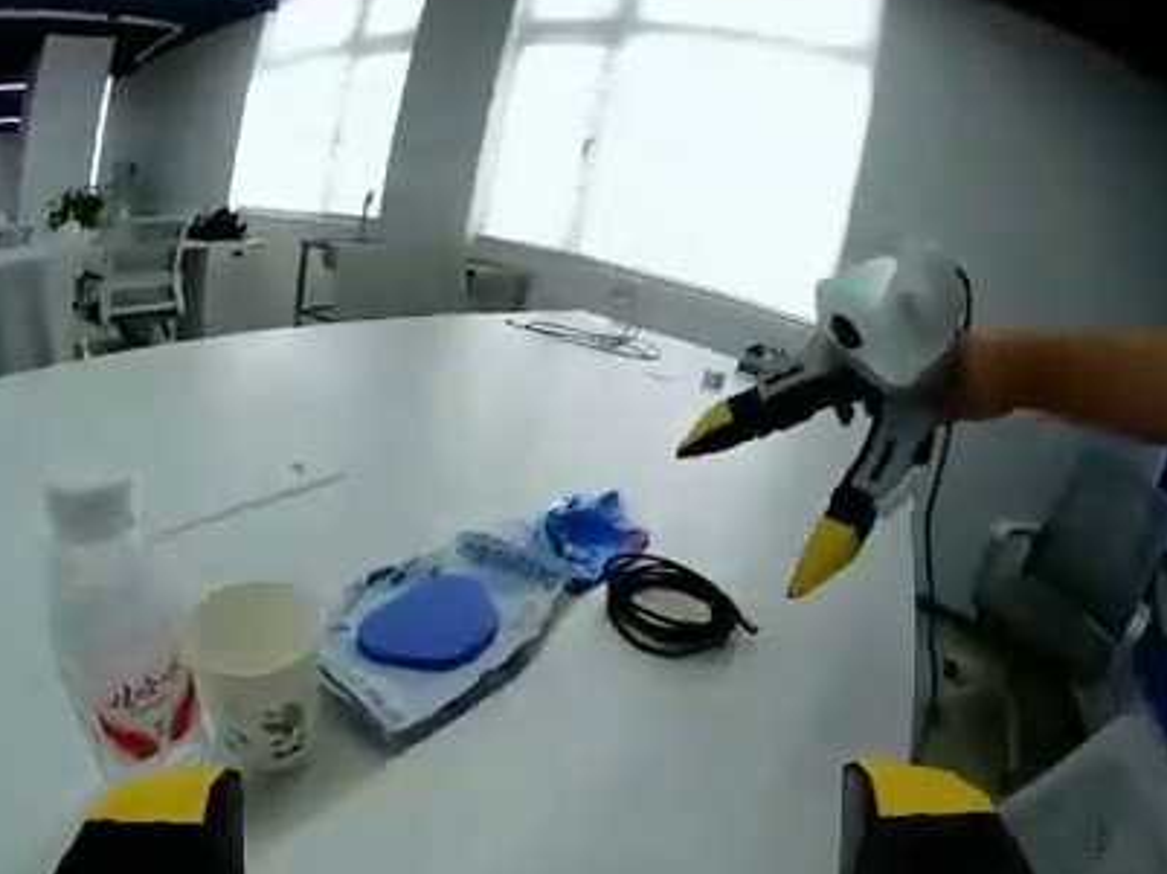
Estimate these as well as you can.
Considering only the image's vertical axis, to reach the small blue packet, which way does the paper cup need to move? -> Up
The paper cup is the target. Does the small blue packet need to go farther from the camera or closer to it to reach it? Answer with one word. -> Closer
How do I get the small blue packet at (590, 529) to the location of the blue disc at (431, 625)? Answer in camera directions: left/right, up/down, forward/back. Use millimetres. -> Left: 119 mm, down: 57 mm, back: 165 mm
